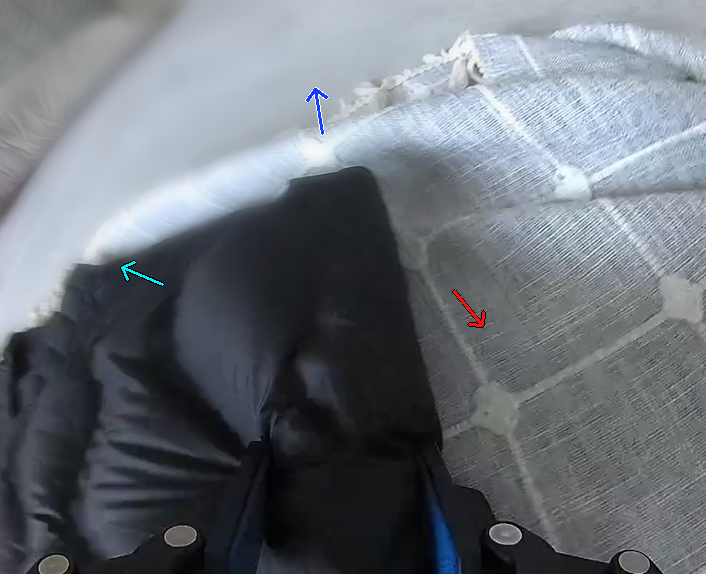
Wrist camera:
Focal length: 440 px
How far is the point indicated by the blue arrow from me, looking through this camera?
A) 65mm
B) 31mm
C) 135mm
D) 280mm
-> D)
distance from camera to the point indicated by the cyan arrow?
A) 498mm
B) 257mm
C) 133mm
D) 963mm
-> B)
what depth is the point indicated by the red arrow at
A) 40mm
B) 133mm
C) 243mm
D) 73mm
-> B)
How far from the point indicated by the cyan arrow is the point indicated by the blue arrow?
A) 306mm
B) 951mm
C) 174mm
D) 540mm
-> C)
